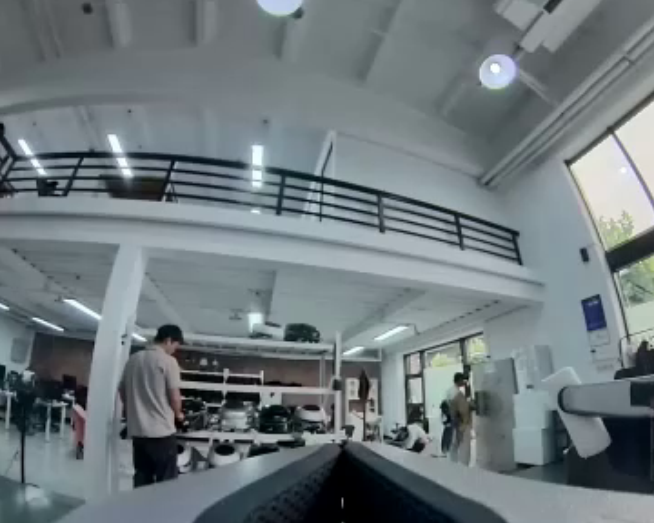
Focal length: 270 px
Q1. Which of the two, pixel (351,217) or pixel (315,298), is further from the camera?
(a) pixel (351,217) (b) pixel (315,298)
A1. b

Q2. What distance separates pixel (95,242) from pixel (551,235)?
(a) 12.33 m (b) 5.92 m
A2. b

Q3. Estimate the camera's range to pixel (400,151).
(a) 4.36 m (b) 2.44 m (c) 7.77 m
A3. a

